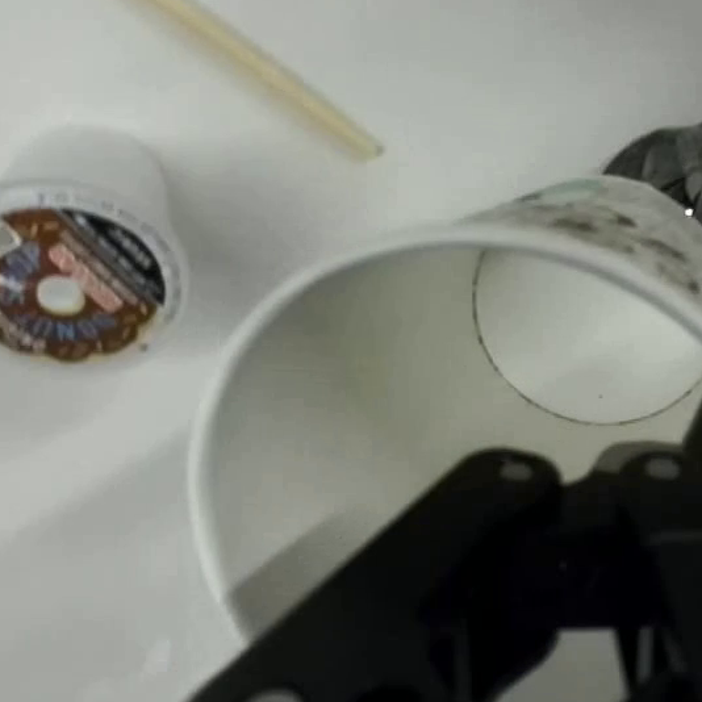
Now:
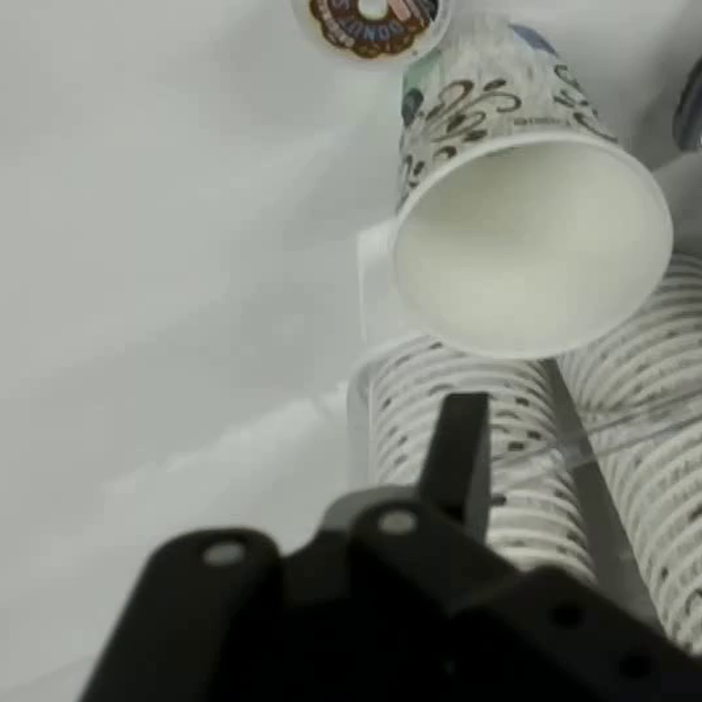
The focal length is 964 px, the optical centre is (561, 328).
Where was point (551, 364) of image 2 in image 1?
hidden
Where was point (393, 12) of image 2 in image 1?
[95, 302]
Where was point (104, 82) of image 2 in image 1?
out of view
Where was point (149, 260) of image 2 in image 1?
out of view
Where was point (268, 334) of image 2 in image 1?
[46, 683]
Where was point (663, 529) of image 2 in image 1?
out of view
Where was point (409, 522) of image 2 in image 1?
on the gripper
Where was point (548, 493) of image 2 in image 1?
out of view
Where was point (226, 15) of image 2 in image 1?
out of view
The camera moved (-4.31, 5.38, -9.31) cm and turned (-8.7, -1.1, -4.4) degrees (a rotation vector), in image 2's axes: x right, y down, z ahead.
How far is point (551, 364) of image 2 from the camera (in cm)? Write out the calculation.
Match in image 1: hidden, so can't triangulate
Depth ≈ 45.8 cm
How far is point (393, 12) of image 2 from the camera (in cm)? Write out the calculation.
Match in image 1: (95, 302)
Lens distortion: small
Without the rotation = (95, 302) rotated by (8.7, 1.1, 4.4) degrees = (118, 119)
Shift in x = 118 - 393 = -275 px
Pixels from centre = 118 - 561 = -443 px
Depth = (focal length * move right - pixels from centre * move ahead) / shift = (964 * (-4.31) - (-443) * (-9.31)) / (-275) = (-4154.84 - 4124.33) / (-275) = -8279.17 / (-275) = 30.1 cm
